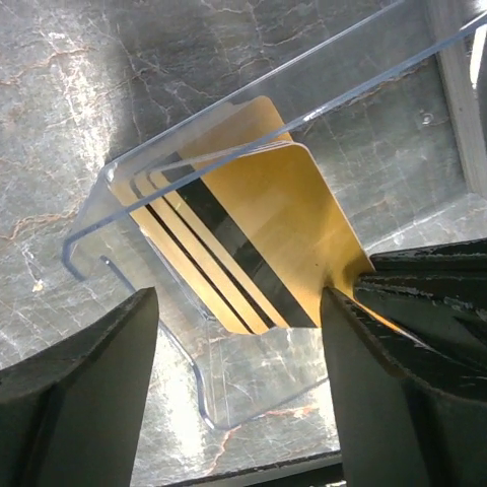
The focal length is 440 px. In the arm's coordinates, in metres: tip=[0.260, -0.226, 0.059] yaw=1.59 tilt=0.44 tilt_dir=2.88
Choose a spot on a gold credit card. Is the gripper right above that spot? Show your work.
Gold credit card: pixel (251, 232)
Spot straight below the gripper: (232, 272)
Gap right in the picture ≈ 0.006 m
Gap up in the picture ≈ 0.018 m
Picture right, in the arm's axes = (cos(yaw), sin(yaw)) = (cos(1.59), sin(1.59)) = (-0.019, 1.000)
Picture up, in the arm's axes = (-sin(yaw), cos(yaw)) = (-1.000, -0.019)
Move = gap right × picture right + gap up × picture up = 0.006 × (-0.019, 1.000) + 0.018 × (-1.000, -0.019) = (-0.018, 0.006) m
Target = tip + move = (0.260, -0.226) + (-0.018, 0.006) = (0.242, -0.220) m
Length of the move = √((-0.018)² + 0.006²) = 0.019 m
Lined up (within 0.02 m)? 0.019 < 0.02, so yes
